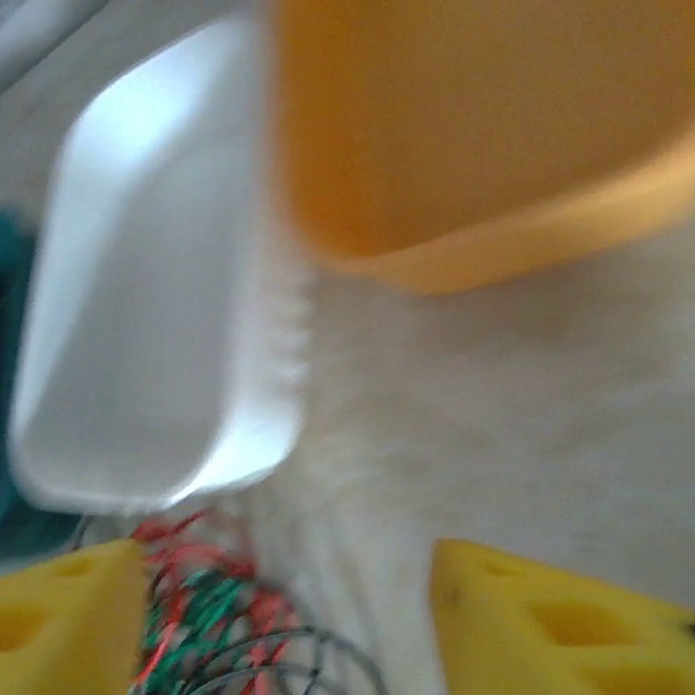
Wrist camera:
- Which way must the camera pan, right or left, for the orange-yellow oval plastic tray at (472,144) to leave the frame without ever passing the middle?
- left
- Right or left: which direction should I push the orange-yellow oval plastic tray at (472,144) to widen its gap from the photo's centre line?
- right
